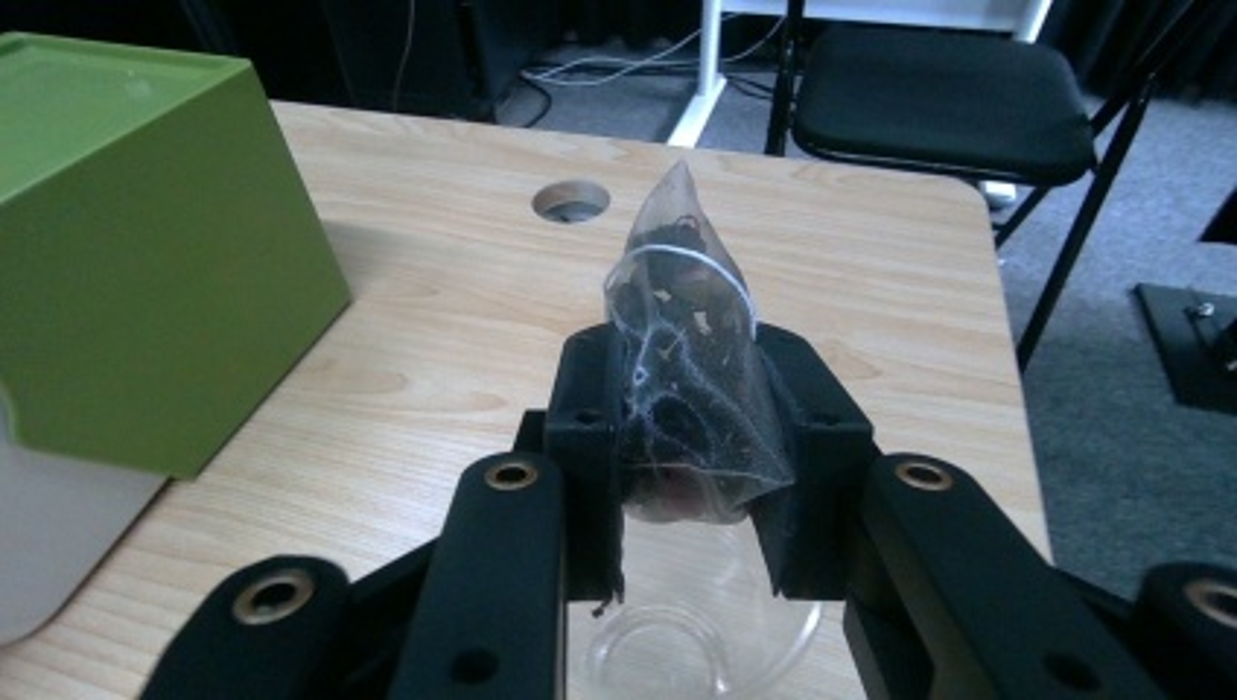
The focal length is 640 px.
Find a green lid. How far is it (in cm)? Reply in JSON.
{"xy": [132, 249], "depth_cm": 22.0}
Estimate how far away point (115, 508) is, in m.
0.238
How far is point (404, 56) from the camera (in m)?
1.446
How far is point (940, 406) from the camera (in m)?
0.277
